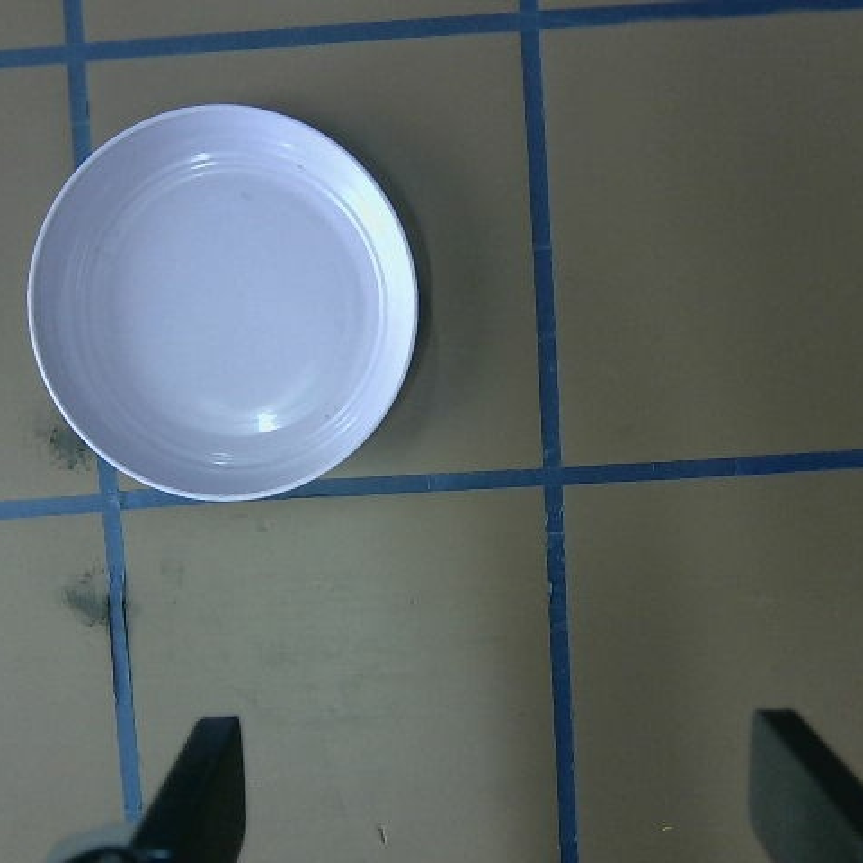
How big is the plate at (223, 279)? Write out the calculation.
True size ≈ 19.8 cm
Edges: (222, 105), (222, 498)
Apparent size = 498 − 105 = 393 px
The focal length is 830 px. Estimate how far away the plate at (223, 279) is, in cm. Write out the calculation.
Distance = focal length × true size / apparent size = 830 × 19.8 / 393 = 41.8 cm
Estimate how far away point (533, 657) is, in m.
0.450
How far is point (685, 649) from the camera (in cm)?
44.7
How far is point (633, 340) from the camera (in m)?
0.439
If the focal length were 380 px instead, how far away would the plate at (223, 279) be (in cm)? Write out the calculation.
Distance = focal length × true size / apparent size = 380 × 19.8 / 393 = 19.1 cm
